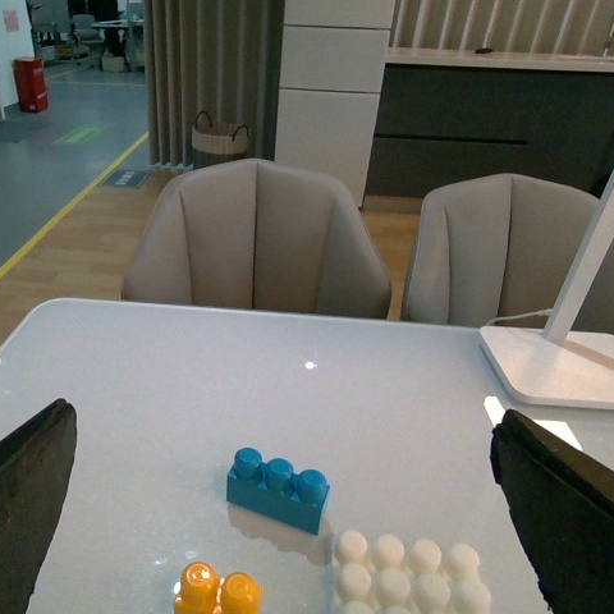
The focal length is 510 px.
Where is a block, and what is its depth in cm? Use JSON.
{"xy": [266, 489], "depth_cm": 47.4}
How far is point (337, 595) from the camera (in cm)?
42.4
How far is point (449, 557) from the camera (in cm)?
43.6
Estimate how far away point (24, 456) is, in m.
0.081
